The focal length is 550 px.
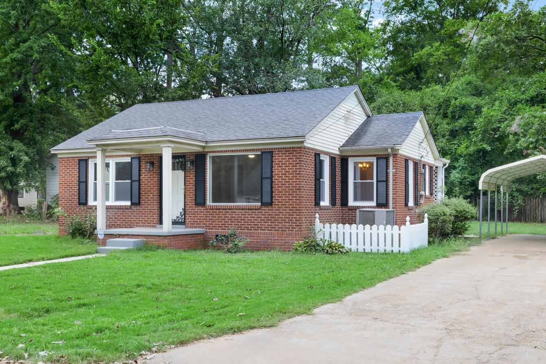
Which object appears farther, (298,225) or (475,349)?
(298,225)

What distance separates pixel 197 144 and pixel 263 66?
15.1m

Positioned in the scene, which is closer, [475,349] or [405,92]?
[475,349]

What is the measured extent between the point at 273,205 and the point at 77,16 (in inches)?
734

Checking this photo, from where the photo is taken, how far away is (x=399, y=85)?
129ft

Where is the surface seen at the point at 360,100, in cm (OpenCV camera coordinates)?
(301, -281, 1889)

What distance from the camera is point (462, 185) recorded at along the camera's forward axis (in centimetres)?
3081

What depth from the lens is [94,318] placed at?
22.4 feet

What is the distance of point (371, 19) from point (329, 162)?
28.9 meters

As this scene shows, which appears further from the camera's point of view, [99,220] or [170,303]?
[99,220]

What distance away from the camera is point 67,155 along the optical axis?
18.9 meters

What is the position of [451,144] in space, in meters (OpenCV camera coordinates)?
(10.22, -2.19, 31.44)

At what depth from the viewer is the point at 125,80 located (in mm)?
28269

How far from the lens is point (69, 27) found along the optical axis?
29030 mm

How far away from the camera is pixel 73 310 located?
23.9 ft

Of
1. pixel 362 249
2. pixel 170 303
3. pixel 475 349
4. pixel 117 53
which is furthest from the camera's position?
pixel 117 53

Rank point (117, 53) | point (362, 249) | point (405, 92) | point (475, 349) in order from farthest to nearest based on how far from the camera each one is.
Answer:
point (405, 92) → point (117, 53) → point (362, 249) → point (475, 349)

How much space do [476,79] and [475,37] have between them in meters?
11.1

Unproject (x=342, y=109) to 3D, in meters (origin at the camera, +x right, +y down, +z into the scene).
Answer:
(2.19, -2.27, 17.19)

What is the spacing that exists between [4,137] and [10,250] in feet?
53.4

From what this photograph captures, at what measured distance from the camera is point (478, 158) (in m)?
30.9

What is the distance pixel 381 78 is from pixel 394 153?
24.1 metres

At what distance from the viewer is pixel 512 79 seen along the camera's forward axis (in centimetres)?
3156
